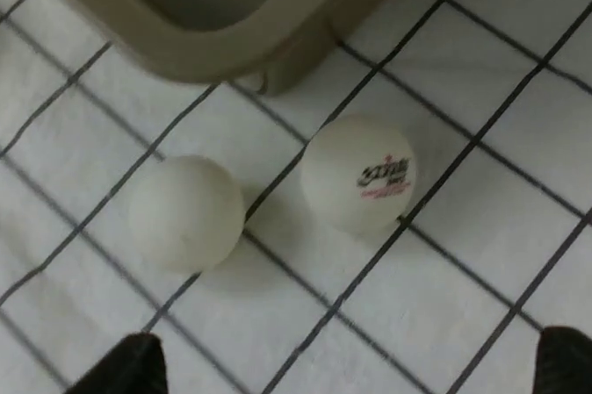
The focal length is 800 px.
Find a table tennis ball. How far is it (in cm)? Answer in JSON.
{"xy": [357, 163], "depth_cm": 25.6}
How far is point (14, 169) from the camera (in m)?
0.32
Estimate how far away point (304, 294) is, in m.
0.28
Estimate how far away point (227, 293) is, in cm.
28.5
